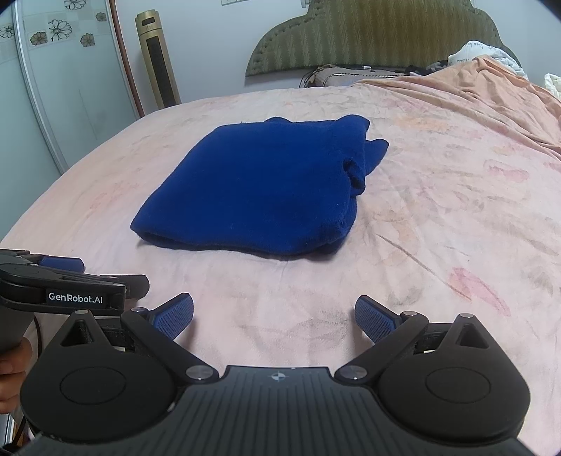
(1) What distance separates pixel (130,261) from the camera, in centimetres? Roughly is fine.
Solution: I'd estimate 22 centimetres.
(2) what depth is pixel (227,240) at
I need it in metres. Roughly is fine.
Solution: Somewhere near 0.21 metres.
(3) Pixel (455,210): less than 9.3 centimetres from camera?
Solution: no
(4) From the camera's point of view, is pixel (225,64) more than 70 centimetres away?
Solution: yes
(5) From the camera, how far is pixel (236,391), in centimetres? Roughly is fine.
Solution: Approximately 5 centimetres.
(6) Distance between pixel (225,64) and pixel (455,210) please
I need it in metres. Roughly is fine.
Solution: Somewhere around 1.47 metres.
